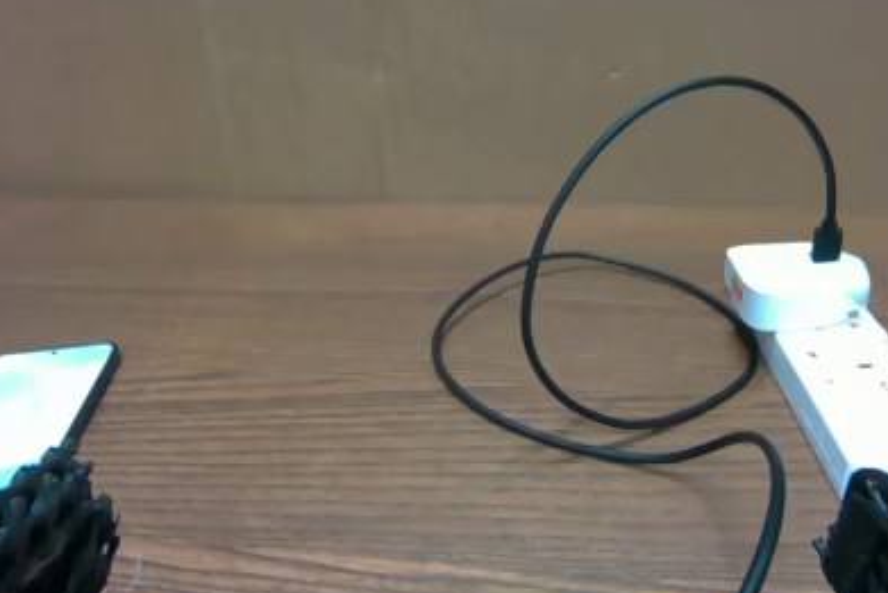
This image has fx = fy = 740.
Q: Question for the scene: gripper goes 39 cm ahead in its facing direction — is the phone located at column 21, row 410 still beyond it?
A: nope
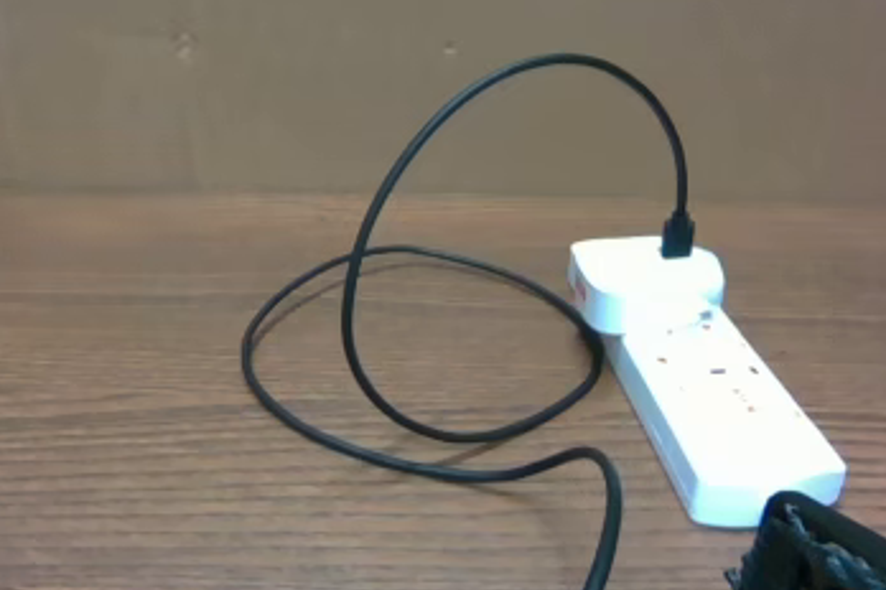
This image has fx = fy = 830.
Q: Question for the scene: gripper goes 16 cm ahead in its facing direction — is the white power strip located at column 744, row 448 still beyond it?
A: yep
